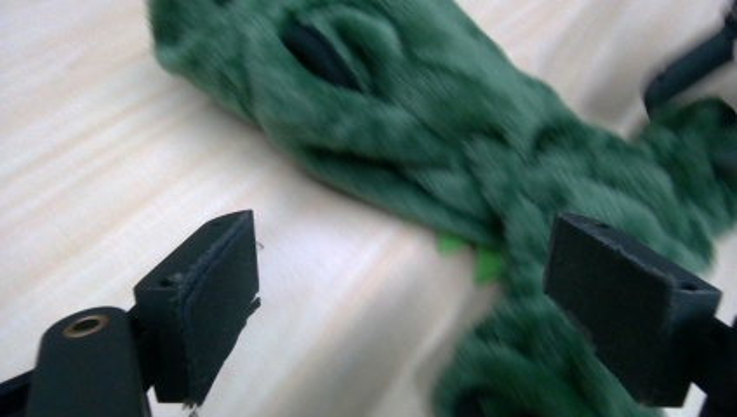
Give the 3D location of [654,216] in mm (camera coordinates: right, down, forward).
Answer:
(115, 3, 151)

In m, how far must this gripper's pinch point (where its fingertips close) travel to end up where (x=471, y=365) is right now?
0.057

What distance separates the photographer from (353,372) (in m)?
0.141

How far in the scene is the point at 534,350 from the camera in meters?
0.127

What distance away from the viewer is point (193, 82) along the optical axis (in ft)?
0.538

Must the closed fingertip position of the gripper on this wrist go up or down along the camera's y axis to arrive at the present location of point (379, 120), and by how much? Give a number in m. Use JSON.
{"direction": "up", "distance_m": 0.043}

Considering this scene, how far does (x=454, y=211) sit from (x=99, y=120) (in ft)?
0.596

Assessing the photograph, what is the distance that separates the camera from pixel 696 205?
173 millimetres

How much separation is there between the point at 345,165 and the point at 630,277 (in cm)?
11.7

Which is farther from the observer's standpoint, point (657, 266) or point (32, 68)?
point (32, 68)

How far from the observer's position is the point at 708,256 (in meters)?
0.157

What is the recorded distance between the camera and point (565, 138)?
0.171 m

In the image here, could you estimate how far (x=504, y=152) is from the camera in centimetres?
15.8

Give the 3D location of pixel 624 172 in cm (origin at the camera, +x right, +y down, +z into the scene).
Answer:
(11.2, -1.6, 16.3)

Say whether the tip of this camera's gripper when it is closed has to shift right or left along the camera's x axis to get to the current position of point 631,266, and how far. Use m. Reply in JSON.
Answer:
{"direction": "right", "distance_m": 0.038}

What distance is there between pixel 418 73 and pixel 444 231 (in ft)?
0.229

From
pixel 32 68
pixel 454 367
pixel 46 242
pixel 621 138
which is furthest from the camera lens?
pixel 32 68

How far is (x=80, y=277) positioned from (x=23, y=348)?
0.029 m

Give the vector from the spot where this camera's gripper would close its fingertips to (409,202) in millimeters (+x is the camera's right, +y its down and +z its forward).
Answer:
(8, -10, 54)

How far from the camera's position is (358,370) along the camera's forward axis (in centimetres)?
14.2

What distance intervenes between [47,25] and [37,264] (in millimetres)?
158

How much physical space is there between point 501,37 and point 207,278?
9.83 inches

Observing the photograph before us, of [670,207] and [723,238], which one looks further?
[723,238]

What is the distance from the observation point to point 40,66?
205mm

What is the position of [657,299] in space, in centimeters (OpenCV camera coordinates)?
(4.9, 1.5, 6.3)

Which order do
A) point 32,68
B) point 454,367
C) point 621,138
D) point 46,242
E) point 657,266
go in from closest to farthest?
point 657,266 < point 454,367 < point 46,242 < point 621,138 < point 32,68

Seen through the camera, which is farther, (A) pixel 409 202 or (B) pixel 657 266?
(A) pixel 409 202
